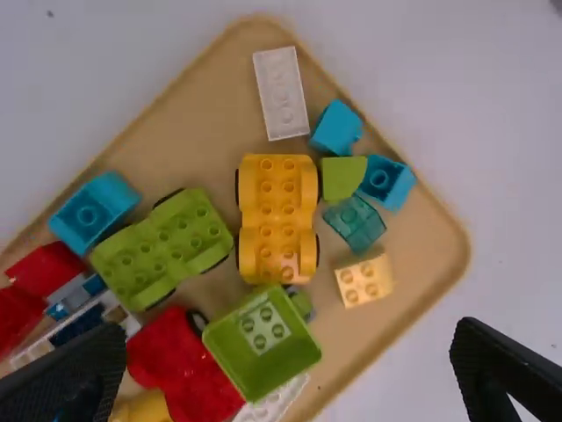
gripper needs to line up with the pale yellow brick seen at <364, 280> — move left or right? Right
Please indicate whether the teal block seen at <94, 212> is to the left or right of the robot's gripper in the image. Left
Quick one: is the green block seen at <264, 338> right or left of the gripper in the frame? Left
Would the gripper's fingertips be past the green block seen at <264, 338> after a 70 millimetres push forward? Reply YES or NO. NO
